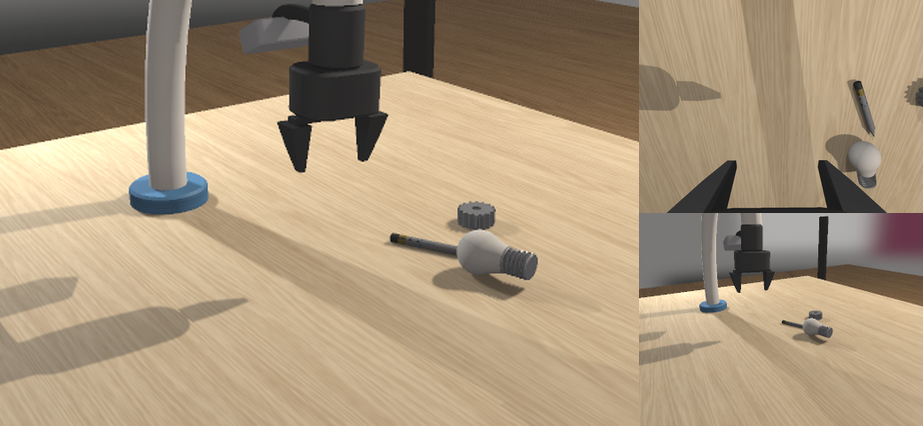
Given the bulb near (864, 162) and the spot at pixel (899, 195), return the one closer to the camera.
the bulb near (864, 162)
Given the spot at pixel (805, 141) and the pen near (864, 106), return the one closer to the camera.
the pen near (864, 106)
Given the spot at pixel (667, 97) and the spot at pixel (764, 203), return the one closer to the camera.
the spot at pixel (667, 97)
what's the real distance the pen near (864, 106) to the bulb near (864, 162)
7.4 cm
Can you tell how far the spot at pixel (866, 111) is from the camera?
21.0 cm
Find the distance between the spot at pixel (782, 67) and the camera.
20.0 cm
